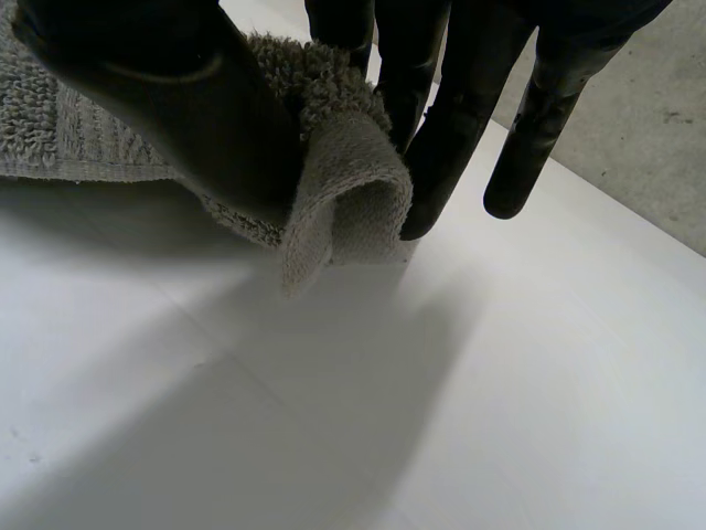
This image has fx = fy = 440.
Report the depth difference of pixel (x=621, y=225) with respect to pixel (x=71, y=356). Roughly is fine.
About 329 mm.
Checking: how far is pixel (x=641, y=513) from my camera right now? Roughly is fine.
Pixel (x=641, y=513) sits about 158 mm away.
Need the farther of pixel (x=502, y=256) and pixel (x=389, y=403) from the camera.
Pixel (x=502, y=256) is the more distant one.
